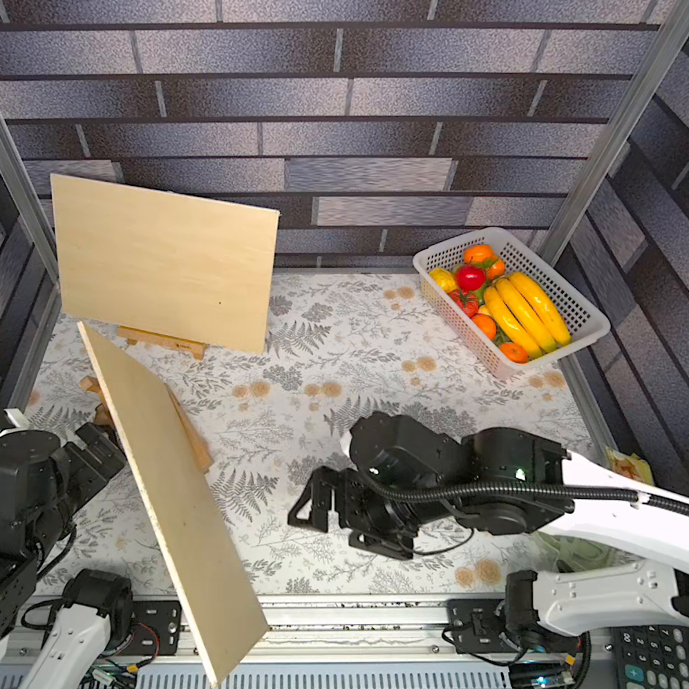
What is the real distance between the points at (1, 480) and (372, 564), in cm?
61.5
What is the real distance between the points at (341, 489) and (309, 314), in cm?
64.7
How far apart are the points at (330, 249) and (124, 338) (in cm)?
53.2
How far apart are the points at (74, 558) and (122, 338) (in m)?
0.438
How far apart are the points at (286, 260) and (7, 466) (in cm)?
91.4
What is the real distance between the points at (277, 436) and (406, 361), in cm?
32.7
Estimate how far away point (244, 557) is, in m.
0.825
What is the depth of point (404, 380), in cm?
104.1
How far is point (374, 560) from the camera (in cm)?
81.8
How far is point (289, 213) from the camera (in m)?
1.154
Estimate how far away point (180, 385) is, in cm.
103.6
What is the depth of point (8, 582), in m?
0.399
